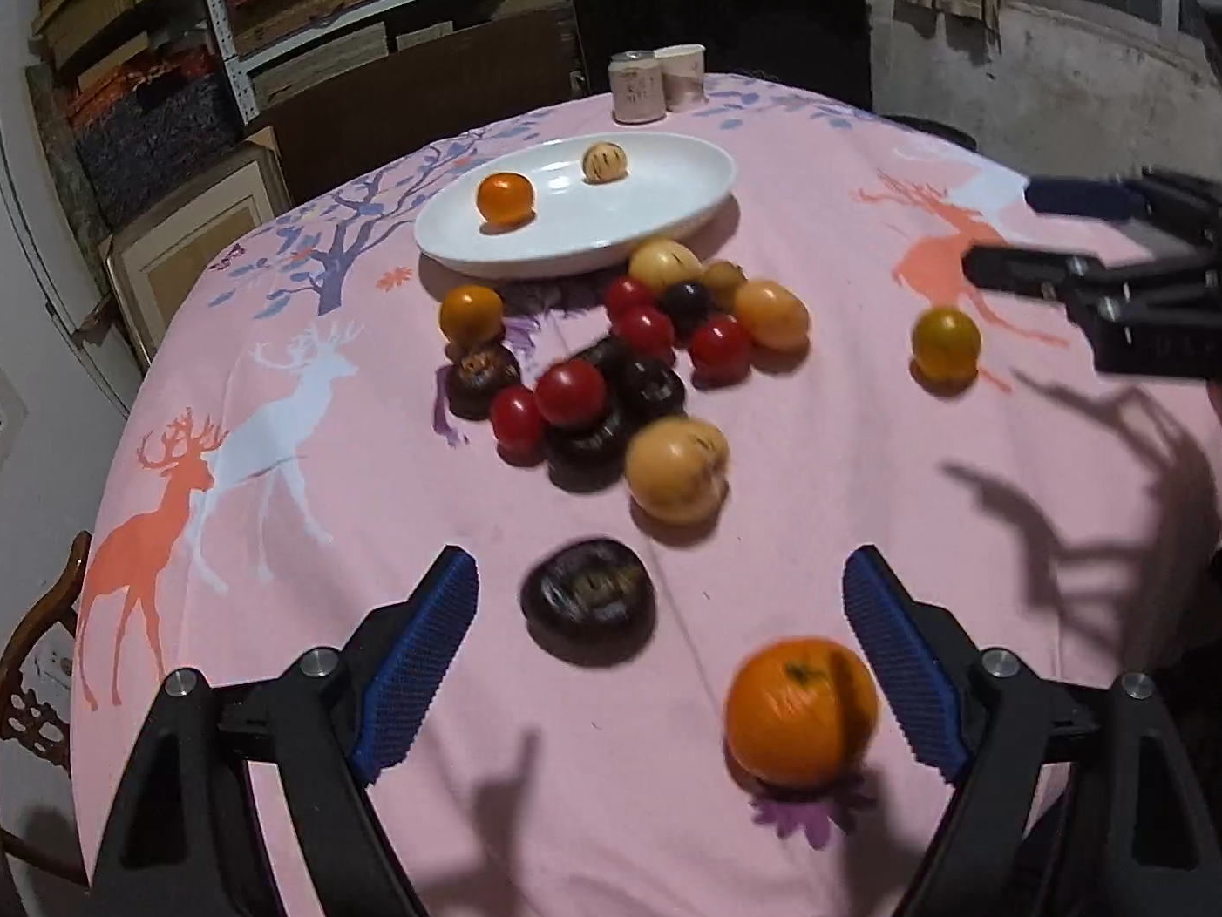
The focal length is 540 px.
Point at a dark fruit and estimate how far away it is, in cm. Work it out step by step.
Pixel: (589, 599)
Edges: (523, 591), (654, 591)
Size in pixels = 654 - 523 = 131 px
True size: about 4.6 cm
Depth = focal length * true size / size in pixels = 540 * 4.6 / 131 = 19.0 cm
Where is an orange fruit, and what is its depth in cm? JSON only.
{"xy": [504, 198], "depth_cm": 38.6}
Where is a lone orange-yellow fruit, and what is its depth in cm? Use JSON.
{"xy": [947, 342], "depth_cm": 23.4}
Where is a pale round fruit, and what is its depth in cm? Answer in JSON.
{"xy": [604, 163], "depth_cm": 43.8}
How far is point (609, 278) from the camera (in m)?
0.344
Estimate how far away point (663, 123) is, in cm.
60.5
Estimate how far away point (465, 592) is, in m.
0.106
